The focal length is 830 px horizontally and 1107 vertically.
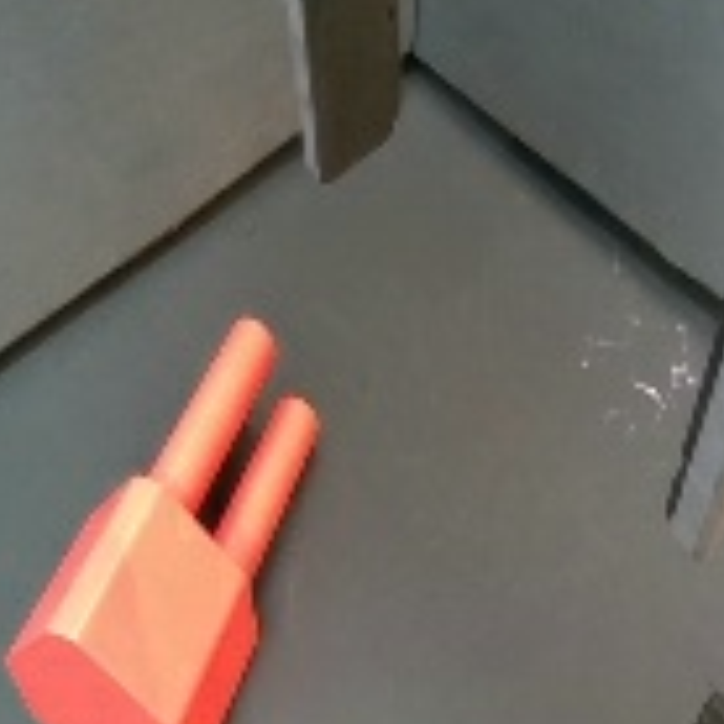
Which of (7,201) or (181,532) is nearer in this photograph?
(181,532)

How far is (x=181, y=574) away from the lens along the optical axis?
0.742 ft

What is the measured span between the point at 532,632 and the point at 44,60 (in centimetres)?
23.9

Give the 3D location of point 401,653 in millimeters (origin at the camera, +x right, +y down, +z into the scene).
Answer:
(12, 68, 250)

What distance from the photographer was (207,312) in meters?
0.333

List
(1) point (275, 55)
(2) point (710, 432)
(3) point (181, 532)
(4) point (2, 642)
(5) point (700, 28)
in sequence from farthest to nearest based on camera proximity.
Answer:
(1) point (275, 55) → (5) point (700, 28) → (4) point (2, 642) → (3) point (181, 532) → (2) point (710, 432)

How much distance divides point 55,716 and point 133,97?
188 millimetres

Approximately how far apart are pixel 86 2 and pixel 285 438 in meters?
0.159

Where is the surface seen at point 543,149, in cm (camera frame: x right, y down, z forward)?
(7.8, -6.8, 35.5)

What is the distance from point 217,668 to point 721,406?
0.161 meters

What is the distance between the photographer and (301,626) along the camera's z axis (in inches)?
10.14

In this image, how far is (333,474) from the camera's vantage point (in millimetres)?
287

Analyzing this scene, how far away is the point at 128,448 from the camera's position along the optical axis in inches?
11.87

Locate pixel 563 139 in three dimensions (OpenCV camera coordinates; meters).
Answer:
(0.086, -0.071, 0.349)

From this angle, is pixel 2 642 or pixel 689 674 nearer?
pixel 689 674

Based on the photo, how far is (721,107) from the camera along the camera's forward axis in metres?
0.308

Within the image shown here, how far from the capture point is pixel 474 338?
1.032ft

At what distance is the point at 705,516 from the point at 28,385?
266mm

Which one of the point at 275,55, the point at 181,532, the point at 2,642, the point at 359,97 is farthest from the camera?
the point at 275,55

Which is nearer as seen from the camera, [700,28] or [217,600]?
[217,600]

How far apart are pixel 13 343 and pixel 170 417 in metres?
0.069

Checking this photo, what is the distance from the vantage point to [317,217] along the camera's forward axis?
14.05 inches

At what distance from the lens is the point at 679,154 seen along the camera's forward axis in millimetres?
316
